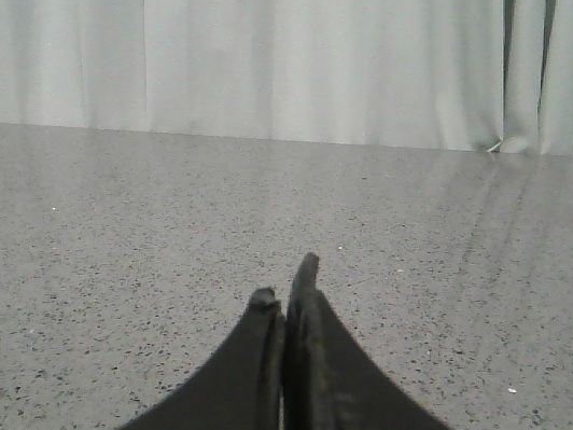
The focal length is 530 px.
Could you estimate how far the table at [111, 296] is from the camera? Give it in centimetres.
Estimated at 33.1 centimetres.
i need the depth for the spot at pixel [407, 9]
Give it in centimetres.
About 71.6 centimetres.
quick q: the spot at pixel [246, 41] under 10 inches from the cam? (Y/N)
N.
